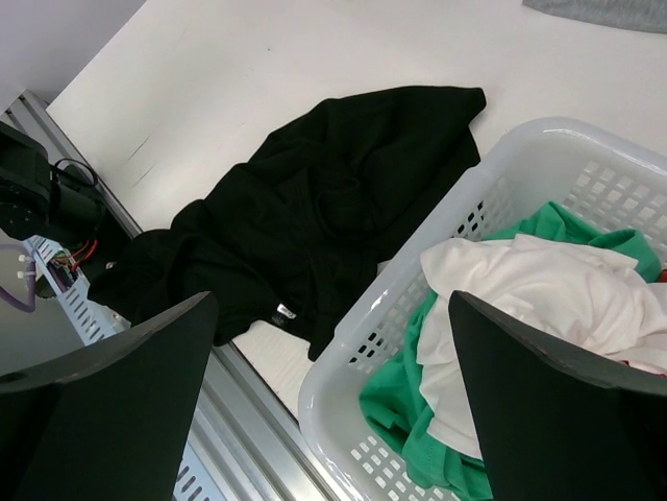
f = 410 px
How far is the white cloth seen at column 582, row 294 beyond where the jaws currently end, along the gripper axis? (in centimeters) Answer: 3.0 centimeters
distance gripper fingertips→the black garment seen at column 295, row 230? (in centimeters) Answer: 20.7 centimeters
By how much should the gripper move forward to bring its tips level with the white basket seen at column 564, row 161? (in centimeters) Answer: 13.5 centimeters
Which way is the white cloth seen at column 582, row 294 from the fingertips, left or right, and how far? (in centimeters) Answer: right by 12.3 centimeters
Is the white basket seen at column 564, row 161 further left than the gripper is? Answer yes or no. Answer: no
